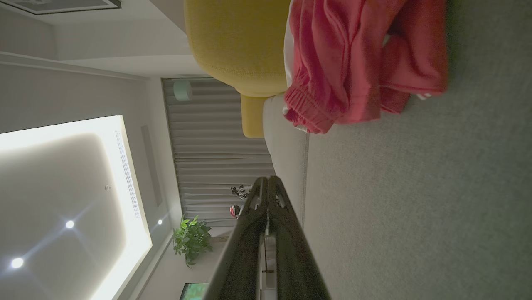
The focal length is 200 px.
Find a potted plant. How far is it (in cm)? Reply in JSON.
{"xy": [191, 234], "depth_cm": 358.5}
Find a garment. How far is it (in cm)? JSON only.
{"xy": [357, 77], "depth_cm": 14.1}
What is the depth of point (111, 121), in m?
2.643
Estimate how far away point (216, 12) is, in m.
0.477
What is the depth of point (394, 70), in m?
0.129
